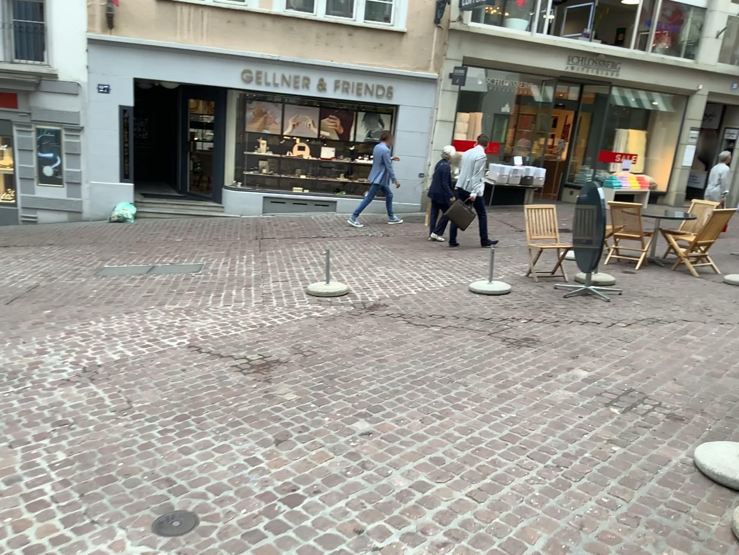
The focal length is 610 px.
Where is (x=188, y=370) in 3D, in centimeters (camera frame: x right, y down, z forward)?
(-124, 65, 434)

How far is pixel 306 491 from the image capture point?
9.06ft

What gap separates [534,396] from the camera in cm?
390

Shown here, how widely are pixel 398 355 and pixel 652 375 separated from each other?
1.80m

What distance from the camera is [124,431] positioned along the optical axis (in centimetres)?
336

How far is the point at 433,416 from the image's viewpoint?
3570mm

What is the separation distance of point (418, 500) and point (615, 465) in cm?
106

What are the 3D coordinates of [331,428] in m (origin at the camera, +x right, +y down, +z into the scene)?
(-0.18, 0.83, 3.41)

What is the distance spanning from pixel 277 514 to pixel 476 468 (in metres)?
1.00

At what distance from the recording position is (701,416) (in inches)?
144

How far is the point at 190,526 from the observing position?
8.19 ft

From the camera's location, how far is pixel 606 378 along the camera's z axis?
167 inches

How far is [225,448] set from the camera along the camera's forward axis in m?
3.17

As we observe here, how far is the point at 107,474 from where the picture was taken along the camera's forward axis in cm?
289

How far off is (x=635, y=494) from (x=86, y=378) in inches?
134

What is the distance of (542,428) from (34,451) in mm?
2692

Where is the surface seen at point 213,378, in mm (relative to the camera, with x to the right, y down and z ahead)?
(-1020, 685, 4168)
